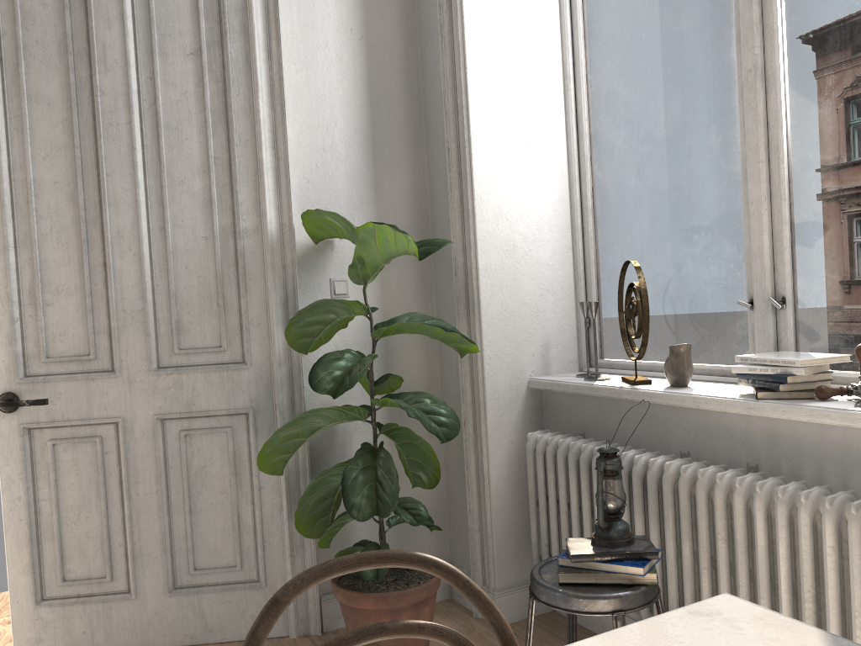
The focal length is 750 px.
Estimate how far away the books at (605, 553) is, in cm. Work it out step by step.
Opposite edges: (568, 552), (658, 549)
Physical size ≈ 23.7 cm
Size in the image = √((658 − 568)² + (552 − 549)²) = 90 px
Distance = focal length × physical size ÷ size in the image = 750 × 23.7 ÷ 90 = 197.5 cm
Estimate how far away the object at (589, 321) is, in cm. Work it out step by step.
Opposite edges: (589, 301), (589, 379)
Physical size ≈ 30.3 cm
Size in the image = 379 − 301 = 78 px
Distance = focal length × physical size ÷ size in the image = 750 × 30.3 ÷ 78 = 291.3 cm
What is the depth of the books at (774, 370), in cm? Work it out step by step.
Opposite edges: (731, 371), (829, 369)
Physical size ≈ 27.4 cm
Size in the image = √((829 − 731)² + (371 − 369)²) = 98 px
Distance = focal length × physical size ÷ size in the image = 750 × 27.4 ÷ 98 = 209.7 cm
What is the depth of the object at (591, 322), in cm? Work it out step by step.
Opposite edges: (590, 301), (596, 380)
Physical size ≈ 29.5 cm
Size in the image = √((596 − 590)² + (380 − 301)²) = 79 px
Distance = focal length × physical size ÷ size in the image = 750 × 29.5 ÷ 79 = 280.1 cm
